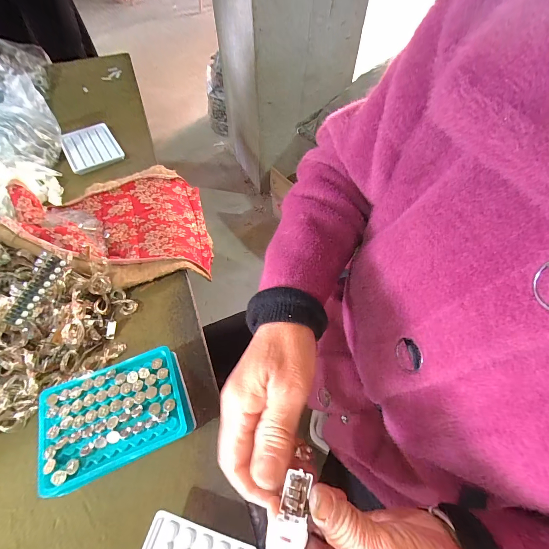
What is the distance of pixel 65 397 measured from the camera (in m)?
0.30

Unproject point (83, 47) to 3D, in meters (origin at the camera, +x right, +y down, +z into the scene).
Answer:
(-0.782, -0.931, 1.200)

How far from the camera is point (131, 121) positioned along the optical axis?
644 mm

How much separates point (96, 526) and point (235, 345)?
1.227 feet

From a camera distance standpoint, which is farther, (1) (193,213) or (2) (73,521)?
(1) (193,213)

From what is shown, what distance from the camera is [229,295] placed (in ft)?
3.93

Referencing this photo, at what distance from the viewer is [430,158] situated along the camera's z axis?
0.716ft

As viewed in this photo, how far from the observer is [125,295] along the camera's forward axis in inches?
15.90

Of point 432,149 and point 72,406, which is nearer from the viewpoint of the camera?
point 432,149

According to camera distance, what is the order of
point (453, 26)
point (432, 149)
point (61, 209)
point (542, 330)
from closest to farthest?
point (542, 330) < point (453, 26) < point (432, 149) < point (61, 209)

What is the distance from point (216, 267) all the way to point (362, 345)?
3.362ft

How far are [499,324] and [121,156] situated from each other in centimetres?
64.0

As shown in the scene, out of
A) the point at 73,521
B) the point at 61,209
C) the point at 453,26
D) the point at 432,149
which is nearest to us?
the point at 453,26

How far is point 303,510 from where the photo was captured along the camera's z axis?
0.622 feet

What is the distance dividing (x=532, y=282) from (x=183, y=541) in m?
0.33

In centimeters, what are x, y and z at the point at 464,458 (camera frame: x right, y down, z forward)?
(15.2, 14.7, 23.4)

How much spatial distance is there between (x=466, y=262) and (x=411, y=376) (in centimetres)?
10.3

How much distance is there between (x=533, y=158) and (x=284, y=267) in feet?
0.56

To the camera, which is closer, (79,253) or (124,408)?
(124,408)

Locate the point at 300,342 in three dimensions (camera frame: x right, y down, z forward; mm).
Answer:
(19, 50, 215)

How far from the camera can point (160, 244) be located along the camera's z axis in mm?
449

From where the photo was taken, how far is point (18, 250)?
0.39 meters

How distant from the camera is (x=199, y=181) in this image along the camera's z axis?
165.7 centimetres
